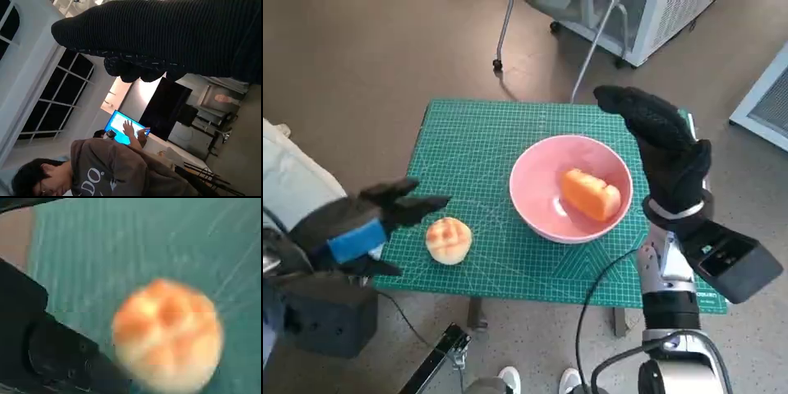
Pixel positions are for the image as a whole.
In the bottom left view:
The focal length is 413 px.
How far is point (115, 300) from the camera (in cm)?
33.9
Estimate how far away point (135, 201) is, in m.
0.417
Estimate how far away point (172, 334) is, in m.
0.245
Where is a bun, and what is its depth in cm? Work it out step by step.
Location: (168, 337)
Edge pixels: (115, 312), (218, 364)
Span in the image = sqrt((218 - 115)^2 + (364 - 312)^2) = 115 px
Physical span ≈ 7.3 cm
Depth = focal length * physical span / span in the image = 413 * 7.3 / 115 = 26.2 cm
